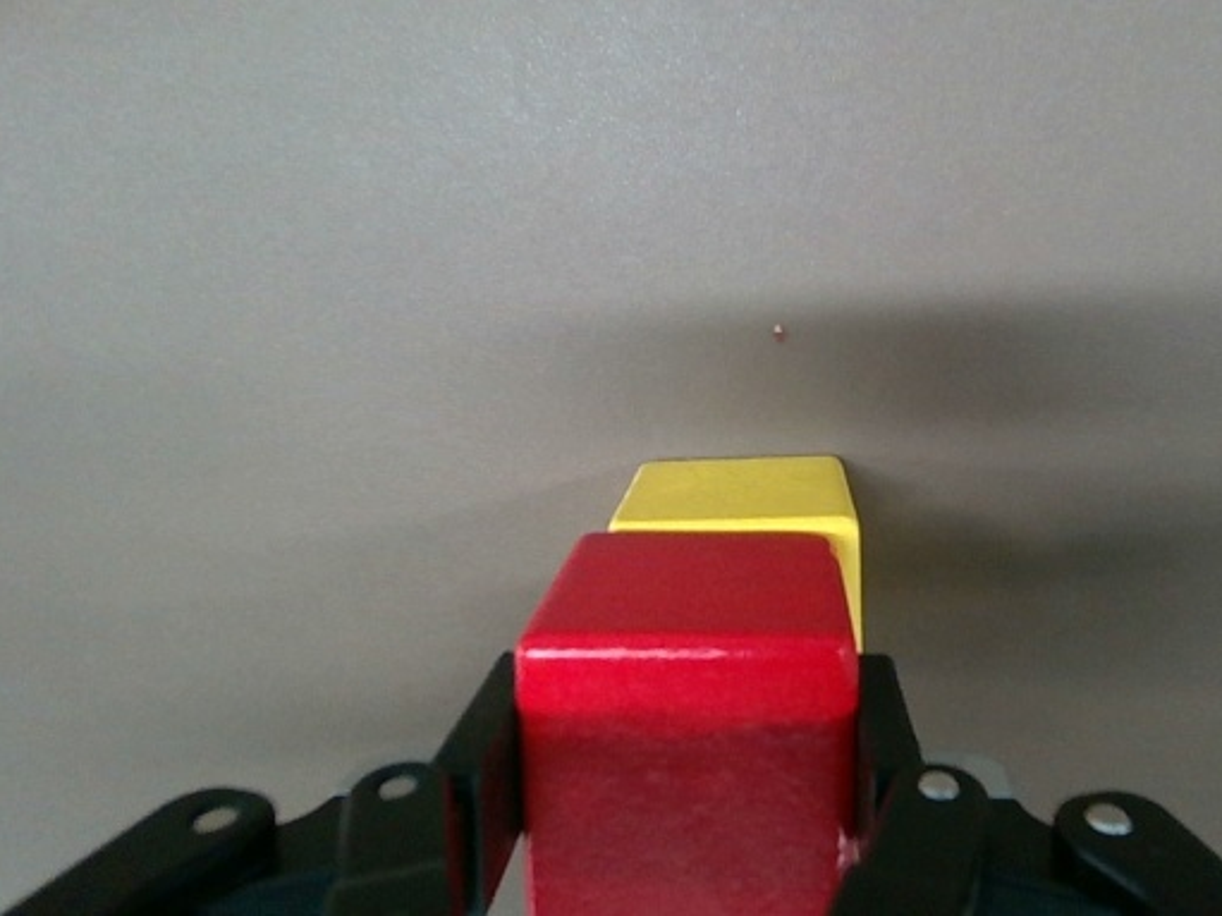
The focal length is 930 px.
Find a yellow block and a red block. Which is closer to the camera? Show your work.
Yellow block: at (740, 498), depth: about 19.7 cm
Red block: at (689, 737), depth: about 13.5 cm
Comparison: 13.5 < 19.7
Answer: red block
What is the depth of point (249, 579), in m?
0.238
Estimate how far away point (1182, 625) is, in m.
0.234
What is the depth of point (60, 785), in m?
0.249
